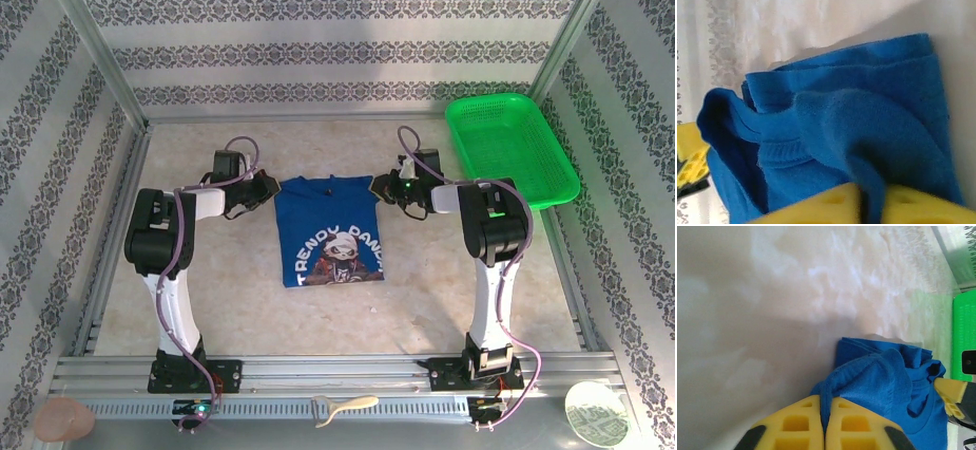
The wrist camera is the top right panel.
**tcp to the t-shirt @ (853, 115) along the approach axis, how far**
About 0.9 centimetres.

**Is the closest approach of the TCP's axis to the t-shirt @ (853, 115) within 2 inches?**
Yep.

